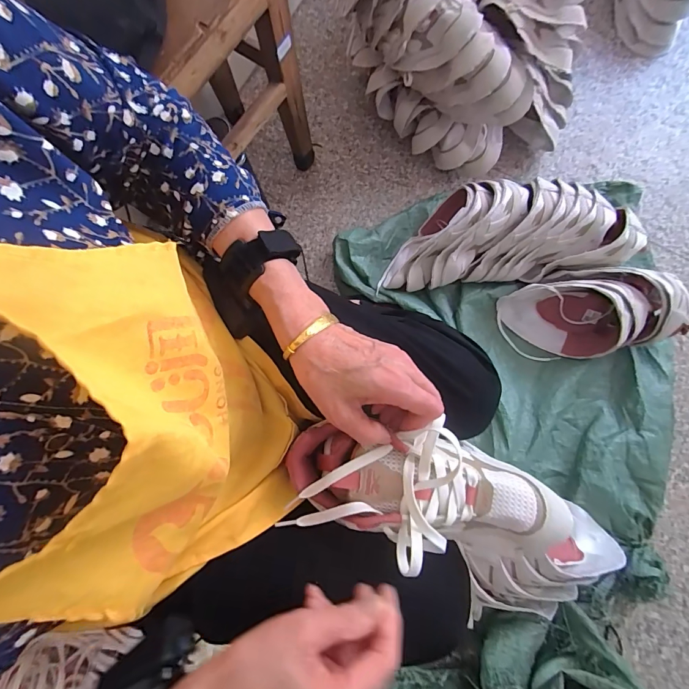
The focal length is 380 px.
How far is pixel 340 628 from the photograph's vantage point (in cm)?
26.3

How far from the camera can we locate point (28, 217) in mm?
203

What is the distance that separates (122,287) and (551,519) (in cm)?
37.2

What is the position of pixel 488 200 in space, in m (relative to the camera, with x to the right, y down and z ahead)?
(0.272, -0.272, 0.711)

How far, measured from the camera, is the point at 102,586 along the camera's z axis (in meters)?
0.209

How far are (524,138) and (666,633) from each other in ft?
3.534

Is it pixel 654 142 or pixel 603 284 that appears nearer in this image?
pixel 603 284

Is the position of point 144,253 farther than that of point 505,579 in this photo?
No

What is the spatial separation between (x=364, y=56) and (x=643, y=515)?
110.5 cm

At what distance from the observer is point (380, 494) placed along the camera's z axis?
327mm

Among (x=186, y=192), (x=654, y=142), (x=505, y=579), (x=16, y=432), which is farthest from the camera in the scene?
(x=654, y=142)

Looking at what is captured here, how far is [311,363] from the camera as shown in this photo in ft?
0.952

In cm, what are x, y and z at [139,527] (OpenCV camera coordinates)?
(-12.2, 10.9, 22.5)

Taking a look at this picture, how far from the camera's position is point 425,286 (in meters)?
0.794

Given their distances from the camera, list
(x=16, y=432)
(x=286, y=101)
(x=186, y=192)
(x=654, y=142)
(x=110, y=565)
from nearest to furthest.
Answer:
1. (x=16, y=432)
2. (x=110, y=565)
3. (x=186, y=192)
4. (x=286, y=101)
5. (x=654, y=142)

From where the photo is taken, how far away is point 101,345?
0.210m

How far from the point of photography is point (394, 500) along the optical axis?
0.326 m

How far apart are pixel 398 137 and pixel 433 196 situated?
7.38 inches

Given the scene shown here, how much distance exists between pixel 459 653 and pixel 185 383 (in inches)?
30.08

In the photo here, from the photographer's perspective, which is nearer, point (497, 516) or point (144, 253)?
point (144, 253)

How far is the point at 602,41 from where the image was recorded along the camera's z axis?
1.003m

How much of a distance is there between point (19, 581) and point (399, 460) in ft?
0.836

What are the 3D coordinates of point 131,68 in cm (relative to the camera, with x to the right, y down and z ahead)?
(-15.7, -20.4, 27.8)
